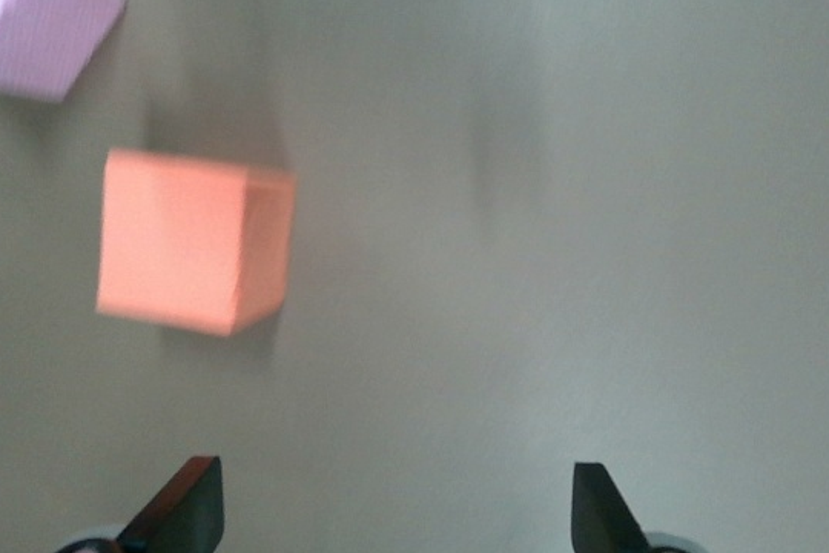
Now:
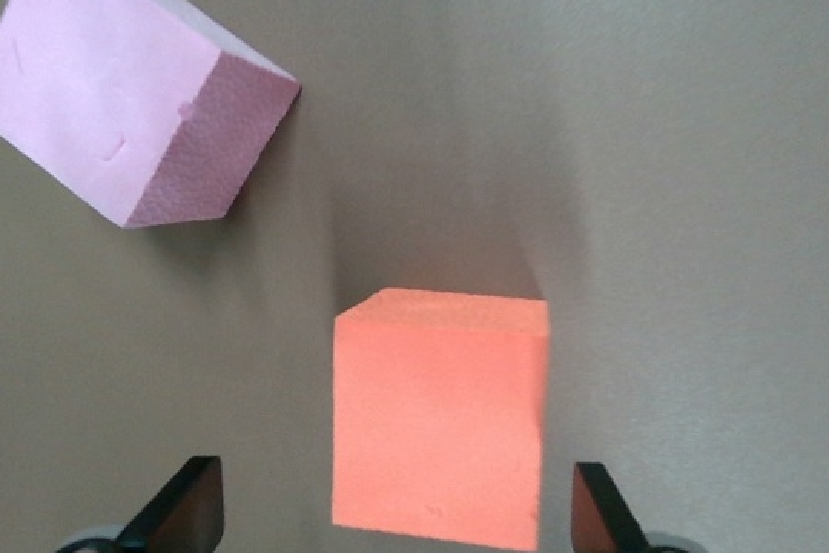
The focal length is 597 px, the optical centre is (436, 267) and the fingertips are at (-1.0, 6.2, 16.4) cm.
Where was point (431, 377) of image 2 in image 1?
[170, 205]
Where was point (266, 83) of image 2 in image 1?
out of view
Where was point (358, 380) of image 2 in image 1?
[120, 204]
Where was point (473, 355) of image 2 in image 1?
[199, 190]
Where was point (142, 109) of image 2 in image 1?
out of view
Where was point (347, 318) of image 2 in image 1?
[115, 160]
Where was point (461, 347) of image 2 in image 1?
[191, 184]
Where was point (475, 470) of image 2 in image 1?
[196, 271]
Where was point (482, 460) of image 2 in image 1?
[201, 264]
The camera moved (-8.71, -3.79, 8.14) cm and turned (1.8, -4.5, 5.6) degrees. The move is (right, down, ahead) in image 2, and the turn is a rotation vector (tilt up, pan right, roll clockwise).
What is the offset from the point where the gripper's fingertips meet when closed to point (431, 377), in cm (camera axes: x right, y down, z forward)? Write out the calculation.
Match in image 1: (170, 205)
Lens distortion: small
With the camera's turn undone = (170, 205) rotated by (-1.8, 4.5, -5.6) degrees = (221, 249)
Shift in x = 221 - 431 = -210 px
Pixels from centre = 221 - 436 = -215 px
Depth = (focal length * move right - pixels from centre * move ahead) / shift = (597 * (-8.71) - (-215) * 8.14) / (-210) = (-5199.87 - (-1750.1)) / (-210) = -3449.77 / (-210) = 16.4 cm
Right of the camera = (x - centre x) * depth / focal length = (431 - 436) * 16.4 / 597 = -0.1 cm
Down from the camera = (y - centre y) * depth / focal length = (377 - 267) * 16.4 / 597 = 3.0 cm
Offset = (right, down, depth) - fingertips = (-0.1, 3.0, 16.4) - (-1.0, 6.2, 16.4) = (0.9, -3.2, 0.0) cm
If I closed now, would that point be between the fingertips? no
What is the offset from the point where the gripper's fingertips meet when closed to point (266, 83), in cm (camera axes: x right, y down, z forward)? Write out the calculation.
Match in image 1: out of view, so can't triangulate
Depth ≈ 19.1 cm
Right of the camera = (x - centre x) * depth / focal length = (266 - 436) * 19.1 / 597 = -5.4 cm
Down from the camera = (y - centre y) * depth / focal length = (83 - 267) * 19.1 / 597 = -5.9 cm
Offset = (right, down, depth) - fingertips = (-5.4, -5.9, 19.1) - (-1.0, 6.2, 16.4) = (-4.4, -12.1, 2.7) cm
If I closed now, would that point be between the fingertips? no
